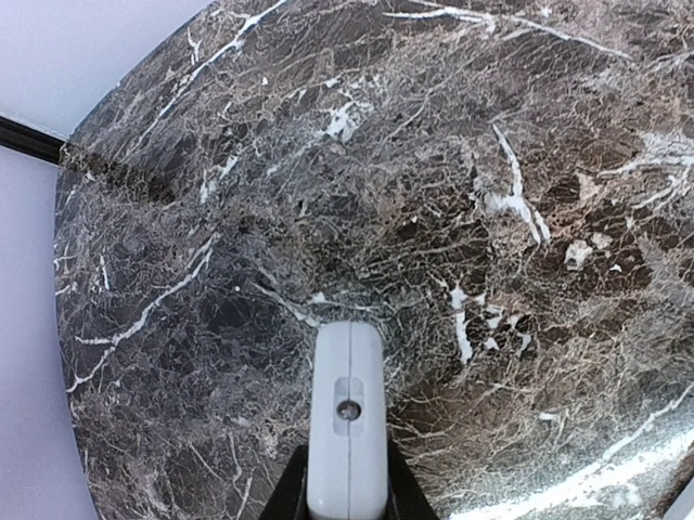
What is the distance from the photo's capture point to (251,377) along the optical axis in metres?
0.226

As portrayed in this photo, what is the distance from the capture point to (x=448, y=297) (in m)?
0.184

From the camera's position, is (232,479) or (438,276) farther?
(232,479)

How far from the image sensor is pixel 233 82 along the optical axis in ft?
0.906

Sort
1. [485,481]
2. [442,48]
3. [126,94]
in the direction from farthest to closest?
[126,94] → [442,48] → [485,481]

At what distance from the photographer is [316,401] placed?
3.04 inches

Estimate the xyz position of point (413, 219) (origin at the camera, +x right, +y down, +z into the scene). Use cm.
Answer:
(4.1, -2.3, 19.7)

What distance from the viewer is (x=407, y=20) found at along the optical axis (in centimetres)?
21.9

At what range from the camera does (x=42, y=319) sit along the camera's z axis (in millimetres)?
360

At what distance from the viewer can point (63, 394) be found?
1.109 feet

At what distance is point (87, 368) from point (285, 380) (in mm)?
249

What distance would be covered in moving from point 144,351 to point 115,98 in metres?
0.311

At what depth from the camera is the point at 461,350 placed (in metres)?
0.177

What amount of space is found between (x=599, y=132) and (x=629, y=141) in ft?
0.062

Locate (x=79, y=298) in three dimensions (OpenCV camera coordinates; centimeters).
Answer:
(-27.8, 4.0, 33.3)

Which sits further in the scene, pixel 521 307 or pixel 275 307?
pixel 275 307

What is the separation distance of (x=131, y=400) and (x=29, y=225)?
12.65 inches
